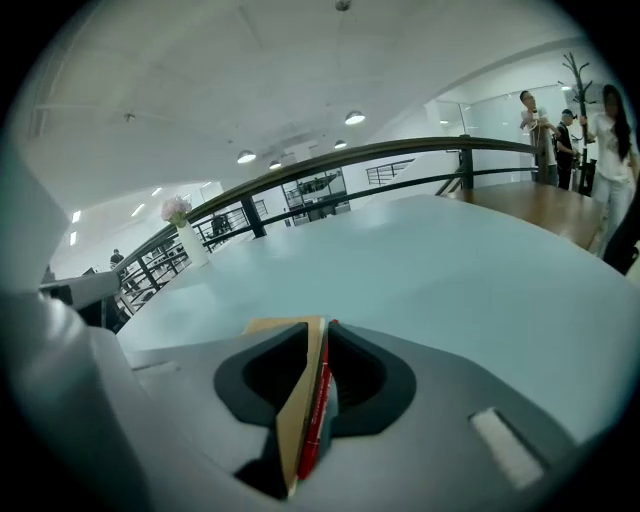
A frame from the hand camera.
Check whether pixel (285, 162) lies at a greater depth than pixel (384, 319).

yes

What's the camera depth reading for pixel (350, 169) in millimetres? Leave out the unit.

6928

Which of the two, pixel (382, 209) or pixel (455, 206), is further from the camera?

pixel (382, 209)

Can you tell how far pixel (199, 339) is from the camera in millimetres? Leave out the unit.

188

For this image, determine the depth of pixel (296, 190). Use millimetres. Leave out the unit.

7501

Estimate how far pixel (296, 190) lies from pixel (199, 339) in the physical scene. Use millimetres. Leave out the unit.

8055

